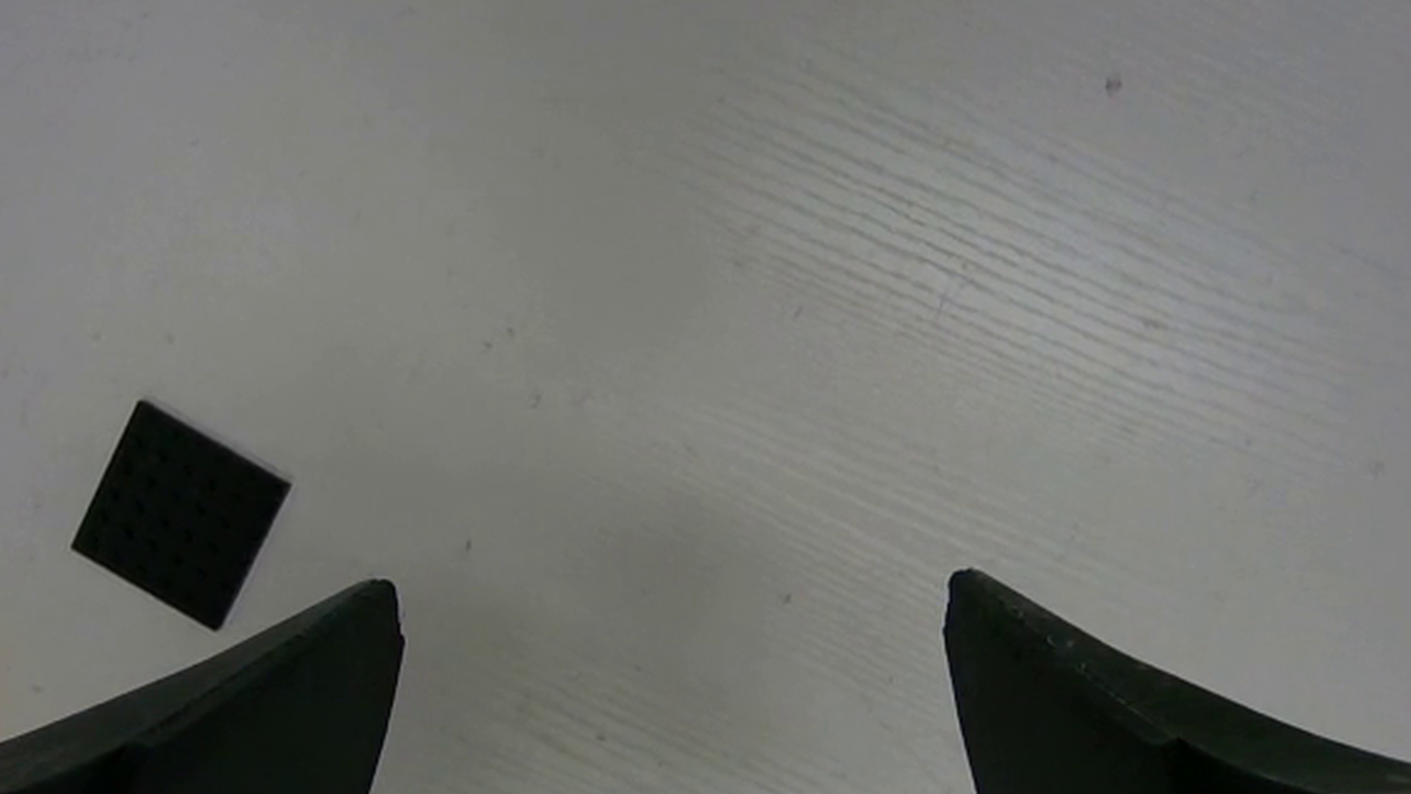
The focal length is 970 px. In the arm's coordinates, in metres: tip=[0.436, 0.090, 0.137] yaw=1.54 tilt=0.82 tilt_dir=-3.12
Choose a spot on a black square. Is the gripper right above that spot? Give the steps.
Black square: pixel (181, 511)
Spot straight below the gripper: (710, 525)
Gap right in the picture ~ -0.147 m
Gap up in the picture ~ 0.004 m
Picture right, in the arm's axes = (cos(yaw), sin(yaw)) = (cos(1.54), sin(1.54)) = (0.031, 1.000)
Picture up, in the arm's axes = (-sin(yaw), cos(yaw)) = (-1.000, 0.031)
Move = gap right * picture right + gap up * picture up = -0.147 * (0.031, 1.000) + 0.004 * (-1.000, 0.031) = (-0.009, -0.147) m
New position = tip + move = (0.436, 0.090) + (-0.009, -0.147) = (0.427, -0.057) m
Length of the move = sqrt((-0.009)**2 + (-0.147)**2) = 0.147 m
Lined up (within 0.02 m)? 0.147 >= 0.02, so no
